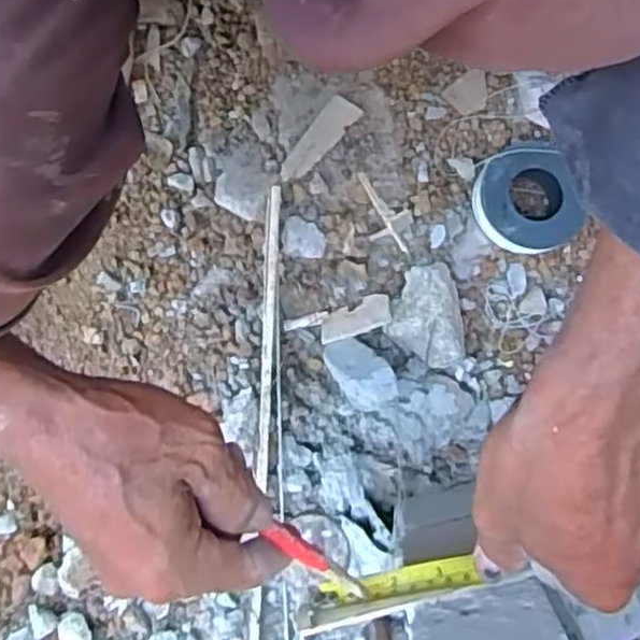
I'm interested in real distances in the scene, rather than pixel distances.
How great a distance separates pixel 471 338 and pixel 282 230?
17.9 centimetres

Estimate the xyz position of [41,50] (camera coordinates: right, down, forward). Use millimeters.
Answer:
(-93, -90, 221)

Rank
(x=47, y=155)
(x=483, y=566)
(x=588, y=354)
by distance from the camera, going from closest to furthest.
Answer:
(x=47, y=155), (x=588, y=354), (x=483, y=566)

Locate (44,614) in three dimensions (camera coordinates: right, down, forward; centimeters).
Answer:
(-20.5, 21.1, 58.7)

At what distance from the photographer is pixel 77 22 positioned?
0.774ft

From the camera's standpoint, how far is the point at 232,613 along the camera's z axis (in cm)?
59.1

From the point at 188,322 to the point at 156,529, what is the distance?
0.286 m

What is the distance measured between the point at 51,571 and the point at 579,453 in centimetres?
44.5

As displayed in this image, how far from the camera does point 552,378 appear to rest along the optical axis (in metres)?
0.298

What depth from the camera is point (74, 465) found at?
32.4 cm

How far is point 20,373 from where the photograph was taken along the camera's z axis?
0.320 meters

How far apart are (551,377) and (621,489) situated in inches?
2.30

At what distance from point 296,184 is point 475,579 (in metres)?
0.321

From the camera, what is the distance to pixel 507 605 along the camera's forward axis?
15.58 inches

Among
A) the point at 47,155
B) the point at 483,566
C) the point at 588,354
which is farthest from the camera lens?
the point at 483,566

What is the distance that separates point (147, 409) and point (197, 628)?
0.323m

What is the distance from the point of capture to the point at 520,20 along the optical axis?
17.2cm

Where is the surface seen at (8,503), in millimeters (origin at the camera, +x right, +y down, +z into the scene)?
(-242, 135, 594)

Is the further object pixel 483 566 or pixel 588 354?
pixel 483 566

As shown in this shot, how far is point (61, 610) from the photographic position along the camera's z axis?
0.593 meters

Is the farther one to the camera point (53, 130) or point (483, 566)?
point (483, 566)

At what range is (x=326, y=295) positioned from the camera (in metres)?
0.600
